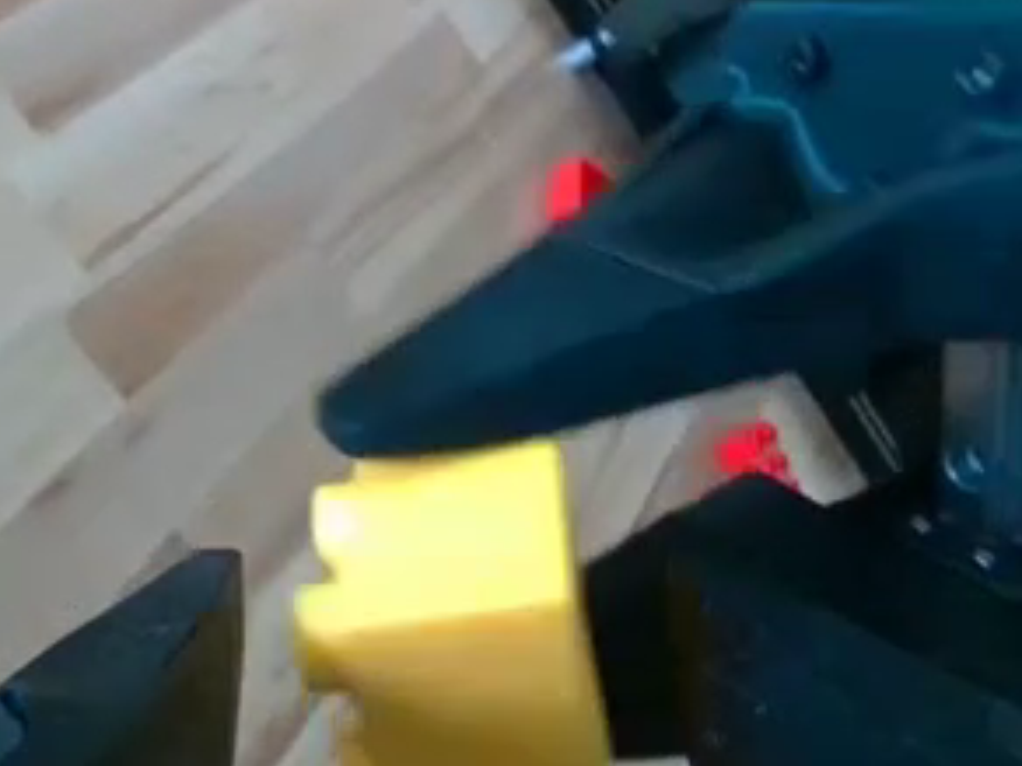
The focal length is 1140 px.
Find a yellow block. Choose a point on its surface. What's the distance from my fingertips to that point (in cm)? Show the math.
Where the fingertips would meet: at (477, 611), depth ≈ 11.0 cm
Yellow block: at (453, 666), depth ≈ 9.2 cm
Ahead = object depth - fingertip depth = 9.2 - 11.0 = -1.8 cm
Right of the fingertips ≈ -0.4 cm
Down from the fingertips ≈ 0.1 cm
Distance = sqrt(ahead^2 + right^2 + down^2) = sqrt((-1.8)^2 + (-0.4)^2 + 0.1^2) = 1.8 cm
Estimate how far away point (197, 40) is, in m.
0.472
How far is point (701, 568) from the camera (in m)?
0.101
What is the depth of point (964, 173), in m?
0.101
